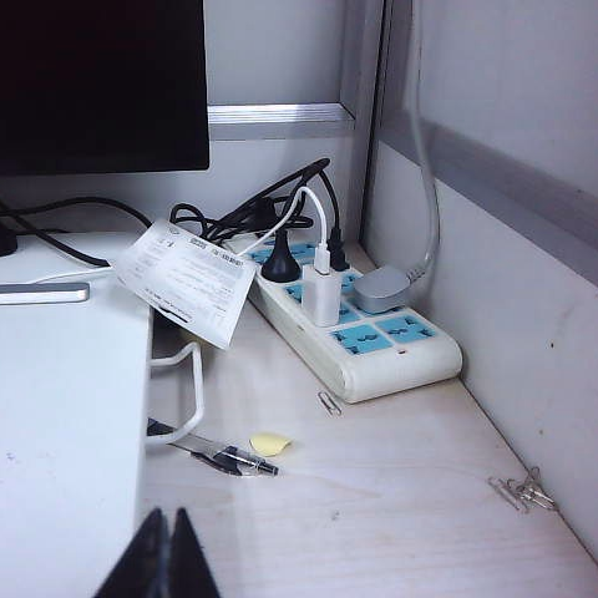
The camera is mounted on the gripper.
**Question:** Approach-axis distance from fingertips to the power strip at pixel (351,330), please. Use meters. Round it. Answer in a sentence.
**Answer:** Counting only the direction the gripper points, the power strip at pixel (351,330) is ahead of the jaw tips by 0.30 m.

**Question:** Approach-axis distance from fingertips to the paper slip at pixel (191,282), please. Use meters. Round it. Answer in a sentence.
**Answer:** Counting only the direction the gripper points, the paper slip at pixel (191,282) is ahead of the jaw tips by 0.34 m.

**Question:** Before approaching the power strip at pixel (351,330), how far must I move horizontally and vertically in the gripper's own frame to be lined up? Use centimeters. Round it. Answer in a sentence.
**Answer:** Move the gripper 10 cm to the right and 17 cm down.

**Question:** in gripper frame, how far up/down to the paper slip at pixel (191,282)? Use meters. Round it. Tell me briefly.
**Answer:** Shift 0.15 m down.

